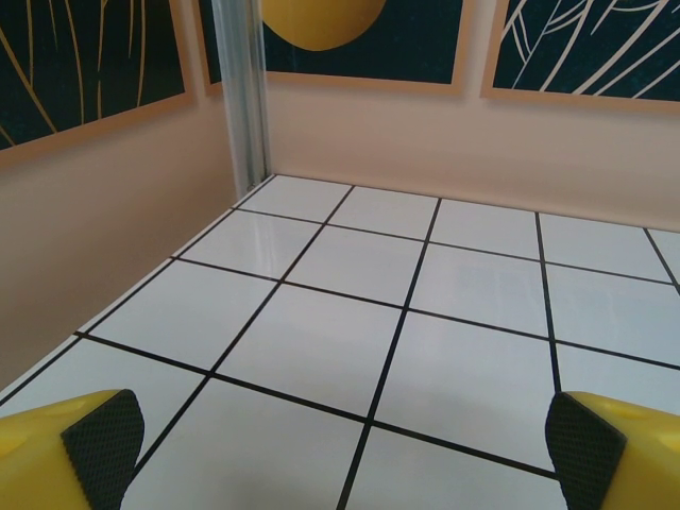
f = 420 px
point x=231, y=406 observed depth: 24 cm
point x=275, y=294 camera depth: 32 cm
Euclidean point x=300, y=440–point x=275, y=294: 13 cm
